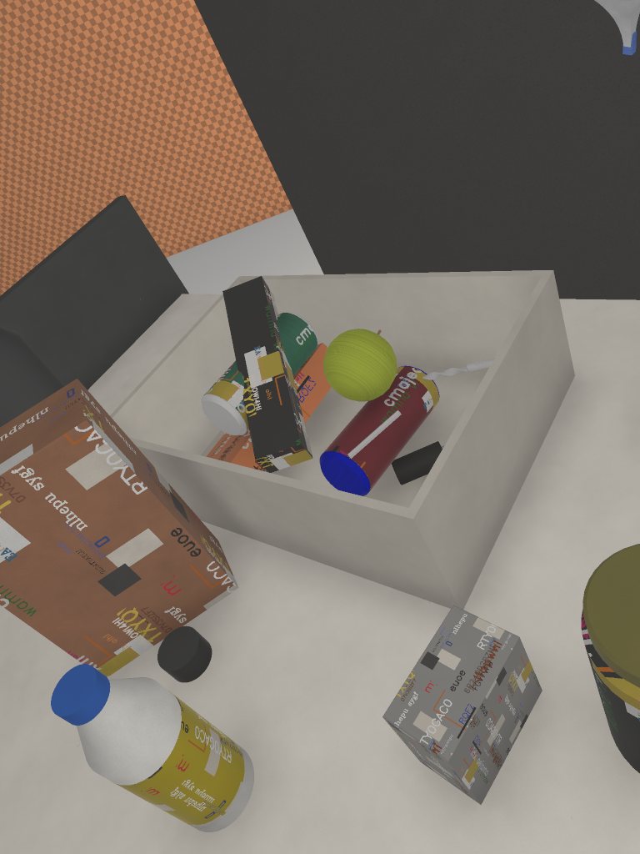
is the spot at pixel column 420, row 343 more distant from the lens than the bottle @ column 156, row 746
yes
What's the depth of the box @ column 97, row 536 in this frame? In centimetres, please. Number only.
50.0
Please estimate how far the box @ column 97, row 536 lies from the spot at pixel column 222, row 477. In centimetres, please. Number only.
10.9
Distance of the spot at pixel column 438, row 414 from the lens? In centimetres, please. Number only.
63.7
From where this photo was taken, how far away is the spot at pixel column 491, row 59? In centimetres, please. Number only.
88.2
